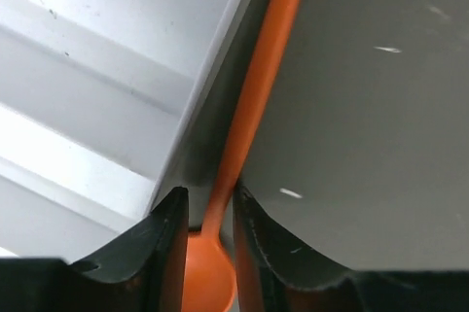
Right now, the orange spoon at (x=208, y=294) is 0.056 metres from the gripper tips.
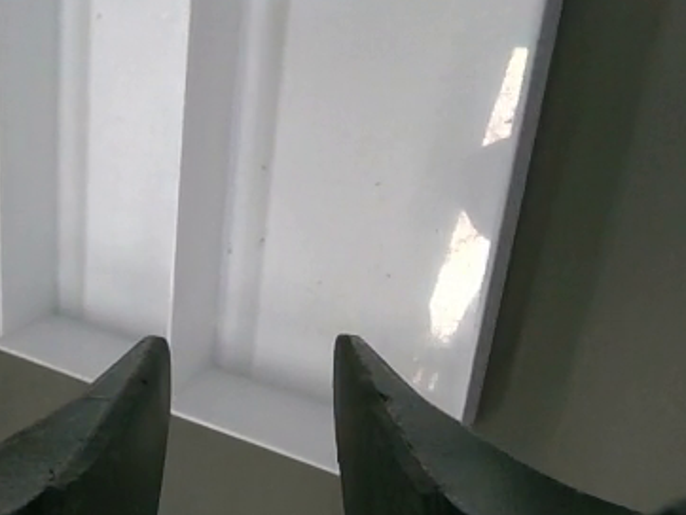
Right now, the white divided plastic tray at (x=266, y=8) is 0.140 metres from the gripper tips.
